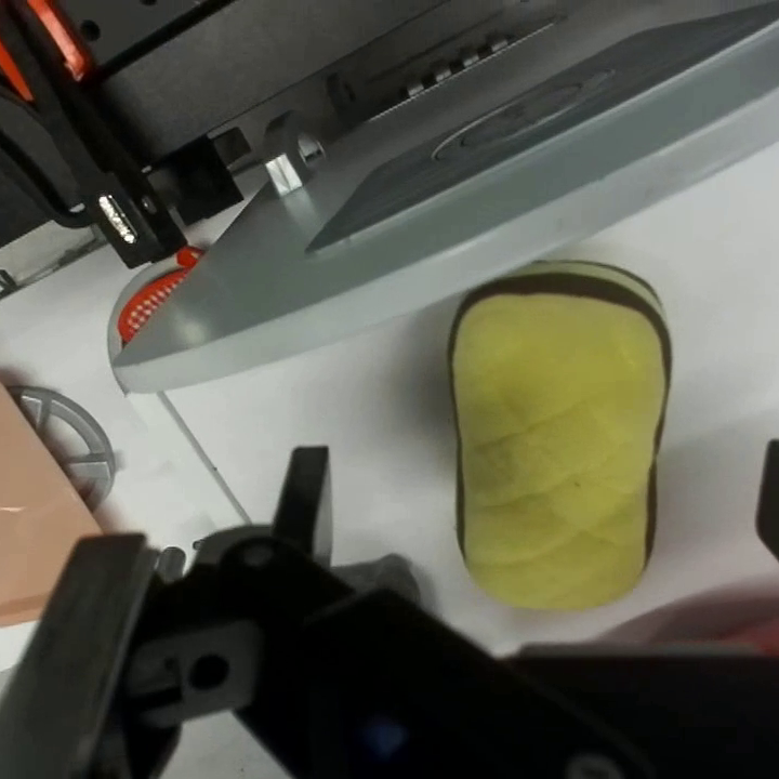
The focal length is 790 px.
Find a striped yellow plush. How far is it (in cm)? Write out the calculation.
Pixel: (559, 433)
Edges: (457, 436), (661, 436)
Size in the image = 661 − 457 = 204 px
Real size ≈ 4.6 cm
Distance from the camera = focal length × real size / size in the image = 790 × 4.6 / 204 = 17.8 cm
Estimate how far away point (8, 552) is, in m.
0.663
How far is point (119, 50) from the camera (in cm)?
29.4
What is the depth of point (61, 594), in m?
0.107
